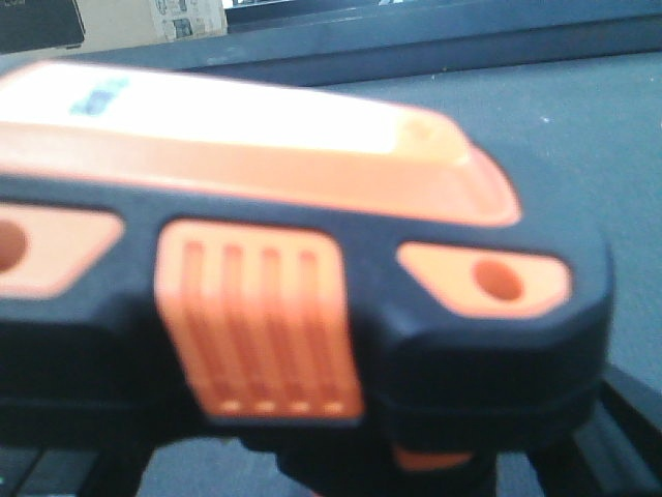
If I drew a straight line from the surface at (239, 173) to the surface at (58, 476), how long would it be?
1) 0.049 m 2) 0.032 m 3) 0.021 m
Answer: 1
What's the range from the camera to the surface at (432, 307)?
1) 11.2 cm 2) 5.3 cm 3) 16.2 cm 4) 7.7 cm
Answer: 2
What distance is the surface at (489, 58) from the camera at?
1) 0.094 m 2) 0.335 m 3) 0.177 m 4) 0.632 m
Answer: 4
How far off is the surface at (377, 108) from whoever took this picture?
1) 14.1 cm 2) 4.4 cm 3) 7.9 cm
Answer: 3
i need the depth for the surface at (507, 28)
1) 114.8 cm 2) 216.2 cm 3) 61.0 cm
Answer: 3
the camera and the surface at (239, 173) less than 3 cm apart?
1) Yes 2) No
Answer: 2
